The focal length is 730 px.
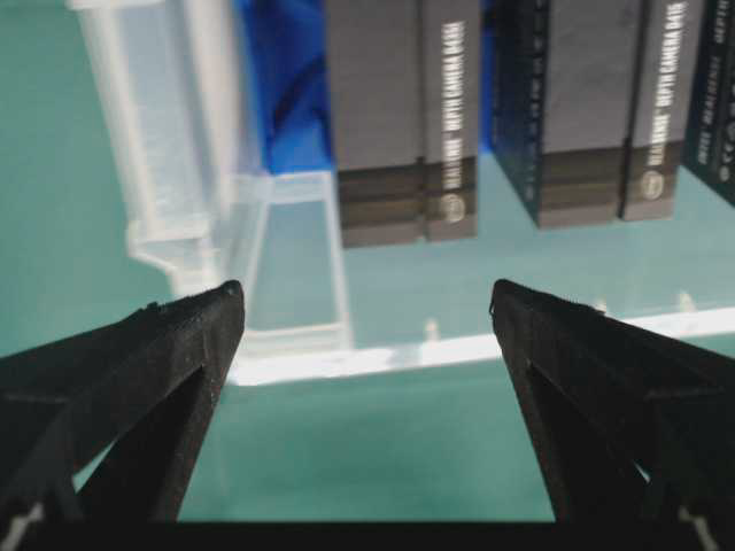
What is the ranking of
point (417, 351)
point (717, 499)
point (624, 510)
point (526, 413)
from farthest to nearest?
point (417, 351), point (526, 413), point (624, 510), point (717, 499)

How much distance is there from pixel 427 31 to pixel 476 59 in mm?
20

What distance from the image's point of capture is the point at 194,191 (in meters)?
0.223

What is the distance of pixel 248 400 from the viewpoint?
45.9cm

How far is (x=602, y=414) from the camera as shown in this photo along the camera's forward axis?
10.4 cm

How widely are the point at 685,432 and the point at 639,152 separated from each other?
0.214 m

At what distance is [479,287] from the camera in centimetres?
28.6

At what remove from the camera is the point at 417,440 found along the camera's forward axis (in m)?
0.485

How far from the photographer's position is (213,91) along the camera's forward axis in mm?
251

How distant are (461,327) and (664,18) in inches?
5.17

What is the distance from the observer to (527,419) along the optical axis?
0.142m

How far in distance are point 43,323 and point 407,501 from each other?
26.9cm

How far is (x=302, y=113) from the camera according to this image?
0.351 meters

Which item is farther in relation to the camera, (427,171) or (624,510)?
(427,171)

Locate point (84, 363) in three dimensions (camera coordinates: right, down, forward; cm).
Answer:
(-4.0, 1.4, 10.8)

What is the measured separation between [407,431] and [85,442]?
0.401m

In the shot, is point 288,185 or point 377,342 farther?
point 288,185

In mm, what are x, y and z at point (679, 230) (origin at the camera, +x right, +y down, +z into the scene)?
(138, -17, 310)

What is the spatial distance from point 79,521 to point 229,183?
18.6 centimetres

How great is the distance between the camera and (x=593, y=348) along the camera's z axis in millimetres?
113

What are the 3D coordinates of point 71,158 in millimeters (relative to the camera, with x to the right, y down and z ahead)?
(-145, -56, 373)

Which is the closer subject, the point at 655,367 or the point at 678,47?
the point at 655,367

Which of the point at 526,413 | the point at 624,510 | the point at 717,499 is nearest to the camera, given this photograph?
the point at 717,499
